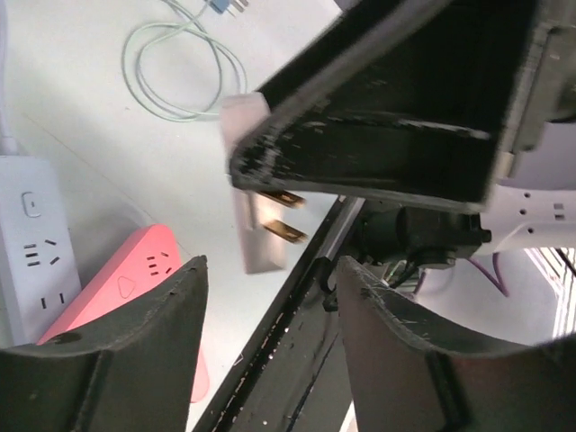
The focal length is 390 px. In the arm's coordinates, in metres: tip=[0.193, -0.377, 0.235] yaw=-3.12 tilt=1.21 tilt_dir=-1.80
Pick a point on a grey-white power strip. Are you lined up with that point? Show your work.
Grey-white power strip: pixel (35, 247)
Going straight down, the gripper lands at: (271, 266)
Error right in the image ≈ -0.078 m
Error up in the image ≈ 0.031 m
Image right, in the arm's axes = (cos(yaw), sin(yaw)) = (cos(-3.12), sin(-3.12)) = (-1.000, -0.022)
Image up, in the arm's axes = (-sin(yaw), cos(yaw)) = (0.022, -1.000)
Move = error right * image right + error up * image up = -0.078 * (-1.000, -0.022) + 0.031 * (0.022, -1.000) = (0.079, -0.029) m
Goal = tip + move = (0.193, -0.377) + (0.079, -0.029) = (0.272, -0.406) m
Distance to move = sqrt(0.079^2 + (-0.029)^2) = 0.084 m
Lined up (within 0.02 m)? 0.084 >= 0.02, so no
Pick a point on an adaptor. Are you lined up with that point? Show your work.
Adaptor: pixel (258, 235)
Going straight down, the gripper lands at: (271, 266)
Error right in the image ≈ -0.011 m
Error up in the image ≈ 0.009 m
Image right, in the arm's axes = (cos(yaw), sin(yaw)) = (cos(-3.12), sin(-3.12)) = (-1.000, -0.022)
Image up, in the arm's axes = (-sin(yaw), cos(yaw)) = (0.022, -1.000)
Move = error right * image right + error up * image up = -0.011 * (-1.000, -0.022) + 0.009 * (0.022, -1.000) = (0.011, -0.009) m
Goal = tip + move = (0.193, -0.377) + (0.011, -0.009) = (0.204, -0.386) m
Distance to move = sqrt(0.011^2 + (-0.009)^2) = 0.014 m
Lined up (within 0.02 m)? 0.014 < 0.02, so yes
